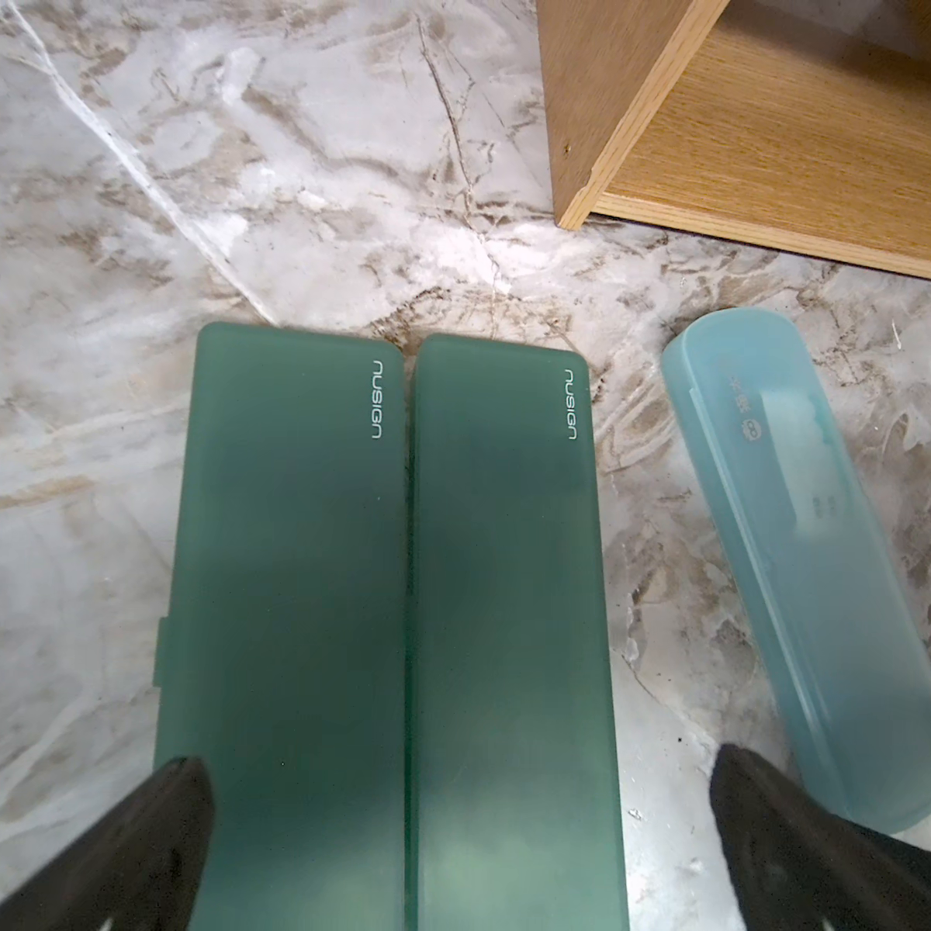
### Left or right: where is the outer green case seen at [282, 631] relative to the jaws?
left

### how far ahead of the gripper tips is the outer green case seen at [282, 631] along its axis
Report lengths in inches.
roughly 2 in

